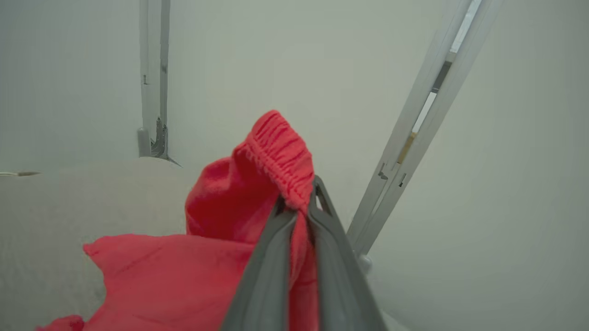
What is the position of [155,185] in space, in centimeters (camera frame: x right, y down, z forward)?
(-31.1, 4.7, 50.8)

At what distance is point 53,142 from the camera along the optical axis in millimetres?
741

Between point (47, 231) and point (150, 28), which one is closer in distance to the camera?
point (47, 231)

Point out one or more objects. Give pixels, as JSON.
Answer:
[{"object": "garment", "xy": [276, 156]}]

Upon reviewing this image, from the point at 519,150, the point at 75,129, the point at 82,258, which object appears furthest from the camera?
the point at 75,129

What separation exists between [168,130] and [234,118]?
0.436 m

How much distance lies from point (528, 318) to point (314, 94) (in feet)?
2.222

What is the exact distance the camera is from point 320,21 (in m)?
0.552

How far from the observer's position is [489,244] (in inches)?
17.59

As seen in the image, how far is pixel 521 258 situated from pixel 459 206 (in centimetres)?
14.4

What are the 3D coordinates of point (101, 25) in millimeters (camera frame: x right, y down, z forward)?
(-631, -456, 714)

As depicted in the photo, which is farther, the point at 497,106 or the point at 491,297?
the point at 491,297

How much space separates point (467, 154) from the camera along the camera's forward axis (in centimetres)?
44.2

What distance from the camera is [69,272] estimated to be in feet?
0.922

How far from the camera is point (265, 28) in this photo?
64.0 centimetres

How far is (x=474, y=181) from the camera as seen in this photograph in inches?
17.49

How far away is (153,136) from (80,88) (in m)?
0.361

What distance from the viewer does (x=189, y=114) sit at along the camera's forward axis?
0.906 metres
